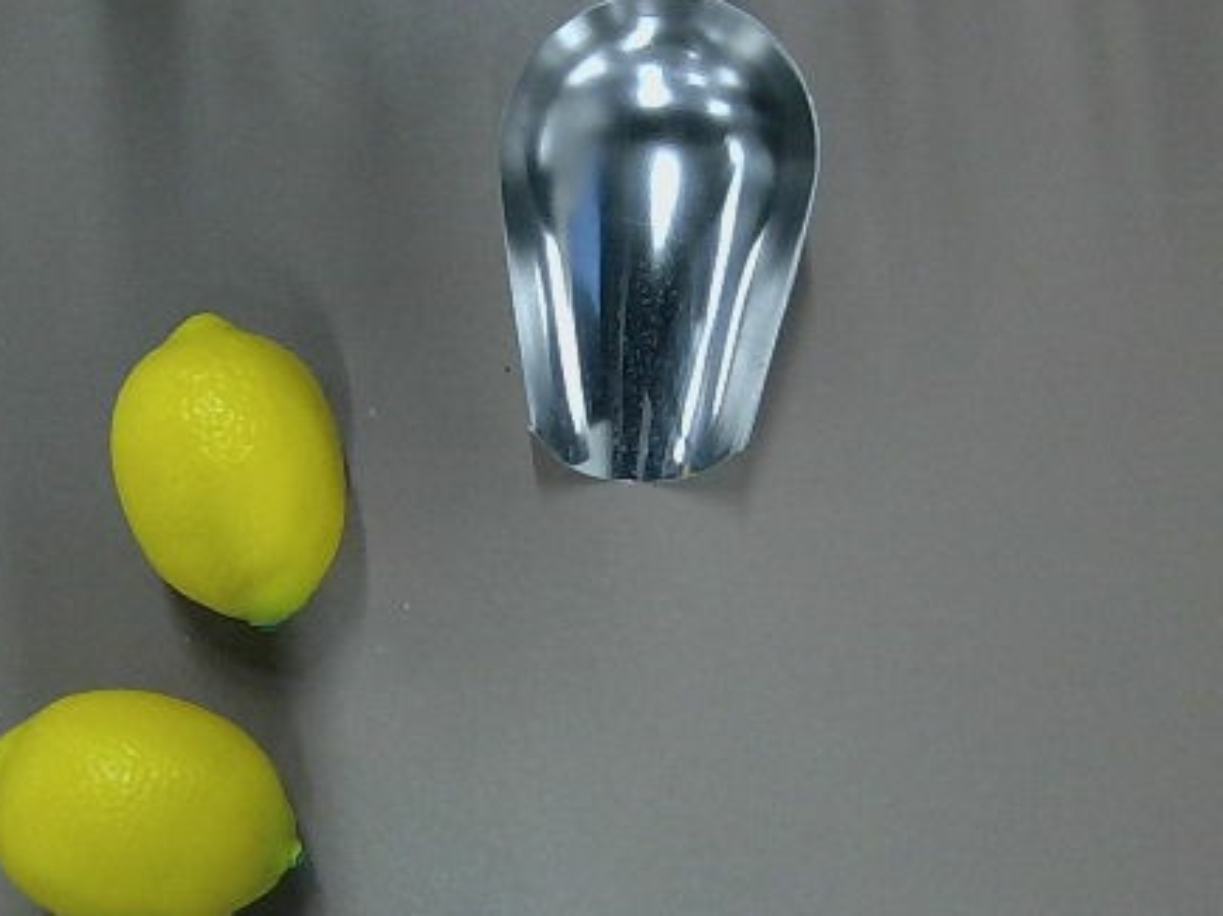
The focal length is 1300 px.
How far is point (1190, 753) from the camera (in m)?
0.430
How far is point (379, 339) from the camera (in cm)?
42.4
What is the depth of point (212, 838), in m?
0.367
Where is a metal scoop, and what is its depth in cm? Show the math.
Location: (657, 119)
Edges: (503, 145), (815, 145)
Size in the image = 815 - 503 = 312 px
True size: about 9.5 cm
Depth = focal length * true size / size in the image = 1300 * 9.5 / 312 = 39.6 cm
